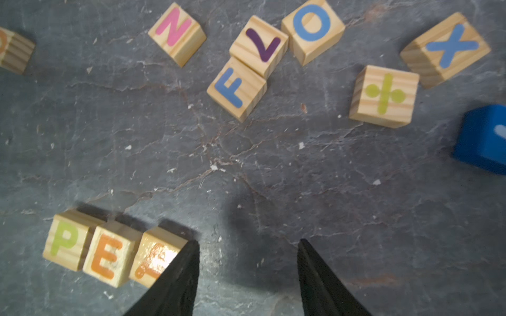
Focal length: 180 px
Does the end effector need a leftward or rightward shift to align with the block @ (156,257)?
Left.
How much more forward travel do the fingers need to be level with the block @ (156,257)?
Approximately 1.2 centimetres.
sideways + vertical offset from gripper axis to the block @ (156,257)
Left: 6.1 centimetres; down: 2.1 centimetres.
